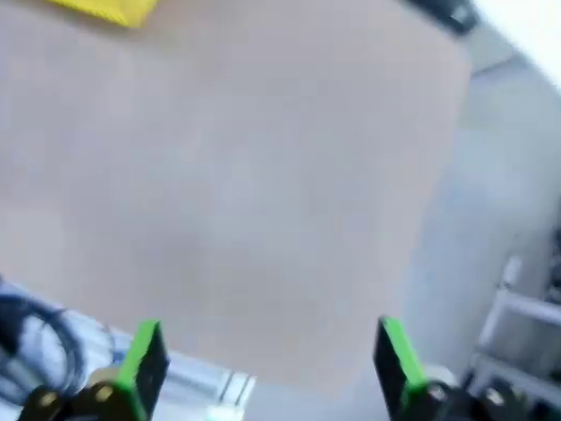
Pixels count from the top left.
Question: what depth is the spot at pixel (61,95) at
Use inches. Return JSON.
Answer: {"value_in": 16.0}

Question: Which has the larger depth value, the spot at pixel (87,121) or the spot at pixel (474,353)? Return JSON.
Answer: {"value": "spot at pixel (474,353)"}

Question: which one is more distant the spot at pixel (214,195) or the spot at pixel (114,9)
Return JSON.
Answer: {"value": "spot at pixel (214,195)"}

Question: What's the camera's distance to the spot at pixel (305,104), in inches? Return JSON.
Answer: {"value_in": 19.1}

